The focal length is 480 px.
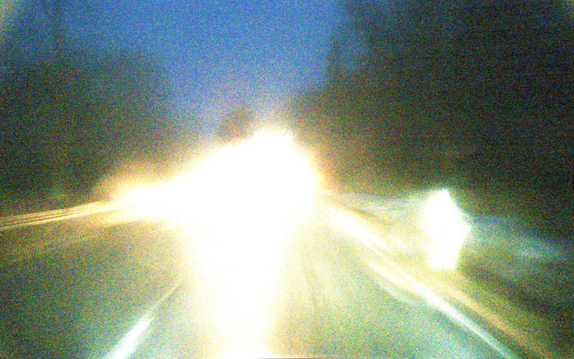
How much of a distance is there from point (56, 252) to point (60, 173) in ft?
36.6

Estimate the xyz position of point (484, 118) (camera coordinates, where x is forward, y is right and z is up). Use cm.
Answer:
(1633, 652, 187)

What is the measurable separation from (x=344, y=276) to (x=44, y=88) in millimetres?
16236

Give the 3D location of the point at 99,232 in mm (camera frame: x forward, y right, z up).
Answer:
(13404, -5346, -1490)

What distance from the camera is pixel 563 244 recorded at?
8635 mm

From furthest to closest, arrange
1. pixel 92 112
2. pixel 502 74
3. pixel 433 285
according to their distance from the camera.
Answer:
1. pixel 92 112
2. pixel 502 74
3. pixel 433 285

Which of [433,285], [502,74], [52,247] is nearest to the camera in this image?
[433,285]

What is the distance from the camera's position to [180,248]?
9.17 metres

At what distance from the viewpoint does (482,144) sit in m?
17.4

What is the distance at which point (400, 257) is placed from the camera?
8701 mm

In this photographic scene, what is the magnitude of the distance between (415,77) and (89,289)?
19.2 meters

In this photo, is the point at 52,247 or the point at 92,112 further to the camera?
the point at 92,112

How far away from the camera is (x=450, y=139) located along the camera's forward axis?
21.4 metres

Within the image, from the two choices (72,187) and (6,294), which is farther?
(72,187)

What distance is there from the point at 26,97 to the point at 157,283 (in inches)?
579

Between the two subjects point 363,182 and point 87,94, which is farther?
point 363,182

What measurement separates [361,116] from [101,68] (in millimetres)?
20890

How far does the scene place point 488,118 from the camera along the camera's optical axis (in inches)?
643

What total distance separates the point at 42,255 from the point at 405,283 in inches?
260

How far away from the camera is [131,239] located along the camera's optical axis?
1112 centimetres

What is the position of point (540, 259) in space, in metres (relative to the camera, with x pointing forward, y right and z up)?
(8.03, 4.14, -1.31)

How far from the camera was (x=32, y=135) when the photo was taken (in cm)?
1890

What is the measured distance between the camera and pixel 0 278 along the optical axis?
6.77 meters
